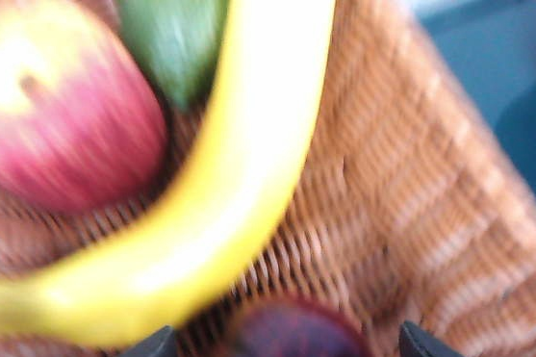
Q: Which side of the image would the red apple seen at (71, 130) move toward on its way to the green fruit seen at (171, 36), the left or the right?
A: right
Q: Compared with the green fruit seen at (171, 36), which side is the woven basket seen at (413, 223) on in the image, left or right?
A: right
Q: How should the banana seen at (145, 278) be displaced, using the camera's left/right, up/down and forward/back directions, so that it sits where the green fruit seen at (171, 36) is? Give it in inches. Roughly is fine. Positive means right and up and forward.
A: (0, 4, 1)
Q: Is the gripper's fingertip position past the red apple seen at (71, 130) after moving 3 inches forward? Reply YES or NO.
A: YES.
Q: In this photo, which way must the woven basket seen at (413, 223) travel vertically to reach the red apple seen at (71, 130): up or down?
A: up
